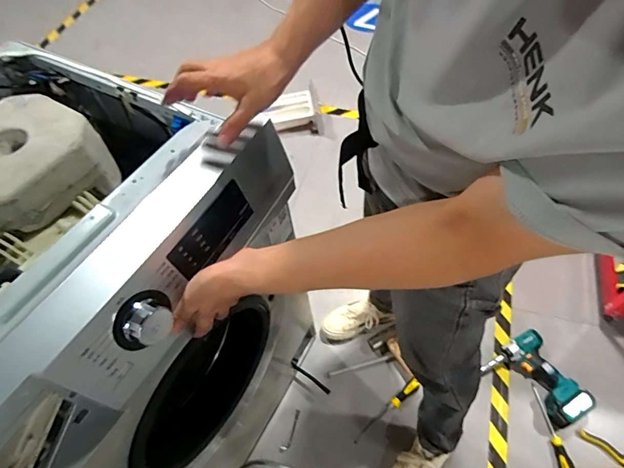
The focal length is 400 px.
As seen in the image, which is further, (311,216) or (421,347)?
(311,216)

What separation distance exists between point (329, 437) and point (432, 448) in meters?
0.276

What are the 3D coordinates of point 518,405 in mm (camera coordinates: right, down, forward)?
(582, 484, 1045)

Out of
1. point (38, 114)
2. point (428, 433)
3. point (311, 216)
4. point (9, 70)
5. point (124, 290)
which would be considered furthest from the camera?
point (311, 216)

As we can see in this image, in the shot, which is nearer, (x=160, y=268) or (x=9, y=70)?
(x=160, y=268)

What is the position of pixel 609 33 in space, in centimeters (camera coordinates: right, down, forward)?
(11.9, -8.0, 15.0)

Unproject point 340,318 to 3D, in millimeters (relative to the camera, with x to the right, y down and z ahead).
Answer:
(90, 256, 1185)

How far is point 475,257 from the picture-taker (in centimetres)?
28.9

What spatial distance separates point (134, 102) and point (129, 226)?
0.291 metres

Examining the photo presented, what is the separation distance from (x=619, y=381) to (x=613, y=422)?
0.125 meters

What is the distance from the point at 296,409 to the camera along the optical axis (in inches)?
43.60

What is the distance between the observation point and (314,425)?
106.9 centimetres

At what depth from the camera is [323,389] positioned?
3.675 ft

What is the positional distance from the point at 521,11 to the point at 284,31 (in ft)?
0.953

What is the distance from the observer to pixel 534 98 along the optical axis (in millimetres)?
201

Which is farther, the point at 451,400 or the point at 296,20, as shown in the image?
the point at 451,400

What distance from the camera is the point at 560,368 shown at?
107.6cm

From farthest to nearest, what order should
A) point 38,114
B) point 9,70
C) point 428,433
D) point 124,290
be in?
1. point 428,433
2. point 9,70
3. point 38,114
4. point 124,290

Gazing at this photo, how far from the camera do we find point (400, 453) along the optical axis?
3.193 feet

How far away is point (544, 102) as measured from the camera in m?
0.193

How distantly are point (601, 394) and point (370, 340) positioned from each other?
681mm

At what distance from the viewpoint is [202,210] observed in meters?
0.483

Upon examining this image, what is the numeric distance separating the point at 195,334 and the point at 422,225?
34.3cm
